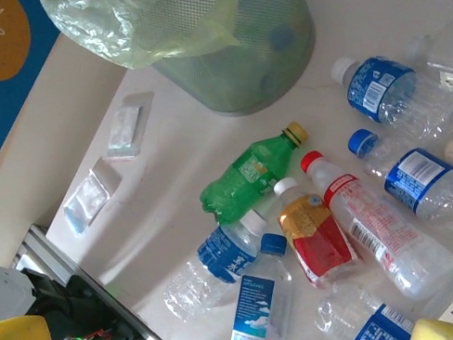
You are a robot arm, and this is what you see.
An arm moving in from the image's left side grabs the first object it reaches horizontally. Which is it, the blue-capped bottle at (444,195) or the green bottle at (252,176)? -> The green bottle.
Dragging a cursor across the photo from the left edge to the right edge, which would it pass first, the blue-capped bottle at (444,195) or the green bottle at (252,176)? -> The green bottle.
